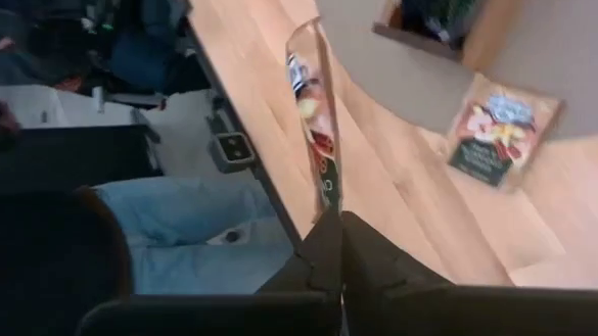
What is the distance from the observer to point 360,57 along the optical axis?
328 millimetres

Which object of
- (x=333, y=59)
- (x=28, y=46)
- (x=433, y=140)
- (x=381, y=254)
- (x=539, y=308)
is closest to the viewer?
(x=539, y=308)

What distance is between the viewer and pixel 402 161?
0.315 meters

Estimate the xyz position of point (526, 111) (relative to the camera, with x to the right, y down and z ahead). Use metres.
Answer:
(0.168, -0.041, 0.237)

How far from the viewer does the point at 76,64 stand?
2.273 ft

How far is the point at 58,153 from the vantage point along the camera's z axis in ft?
6.484

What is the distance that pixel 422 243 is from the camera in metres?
0.311

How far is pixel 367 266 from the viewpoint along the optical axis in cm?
7.0

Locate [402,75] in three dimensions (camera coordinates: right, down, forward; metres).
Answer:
(0.095, -0.085, 0.301)

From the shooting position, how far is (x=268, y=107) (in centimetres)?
42.7

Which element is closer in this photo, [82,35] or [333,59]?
[333,59]

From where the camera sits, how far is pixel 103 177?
6.720 feet

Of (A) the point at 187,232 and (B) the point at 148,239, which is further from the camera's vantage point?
(A) the point at 187,232

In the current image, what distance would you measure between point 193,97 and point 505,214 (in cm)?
189.6

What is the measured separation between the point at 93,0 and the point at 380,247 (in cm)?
82.1

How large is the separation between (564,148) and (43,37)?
0.818 meters

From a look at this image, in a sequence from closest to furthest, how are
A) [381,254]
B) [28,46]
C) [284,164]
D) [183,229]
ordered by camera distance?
1. [381,254]
2. [284,164]
3. [28,46]
4. [183,229]

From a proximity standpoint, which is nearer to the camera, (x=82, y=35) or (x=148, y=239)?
(x=82, y=35)

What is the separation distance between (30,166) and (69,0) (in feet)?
5.316

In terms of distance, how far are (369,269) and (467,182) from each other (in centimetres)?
24.5

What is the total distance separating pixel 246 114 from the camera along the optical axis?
1.500ft

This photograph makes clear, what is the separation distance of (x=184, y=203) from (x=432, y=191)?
0.712 m

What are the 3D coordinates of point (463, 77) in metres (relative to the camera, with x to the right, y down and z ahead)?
(0.135, -0.074, 0.267)
